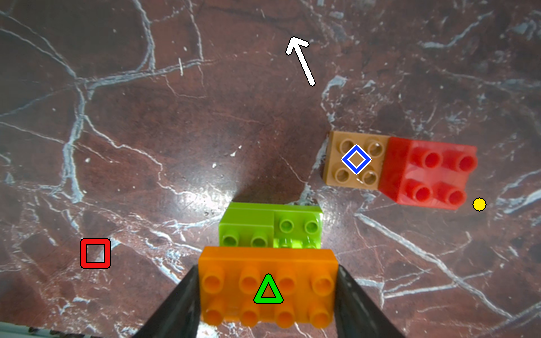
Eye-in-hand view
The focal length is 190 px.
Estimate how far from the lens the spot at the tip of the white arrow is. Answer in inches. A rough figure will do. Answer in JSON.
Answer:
{"answer_in": 4}
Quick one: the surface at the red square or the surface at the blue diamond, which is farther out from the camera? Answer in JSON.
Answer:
{"answer": "surface at the red square"}
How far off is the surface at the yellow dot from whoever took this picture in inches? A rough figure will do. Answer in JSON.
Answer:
{"answer_in": 5}
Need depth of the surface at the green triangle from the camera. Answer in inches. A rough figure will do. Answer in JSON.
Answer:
{"answer_in": 3}
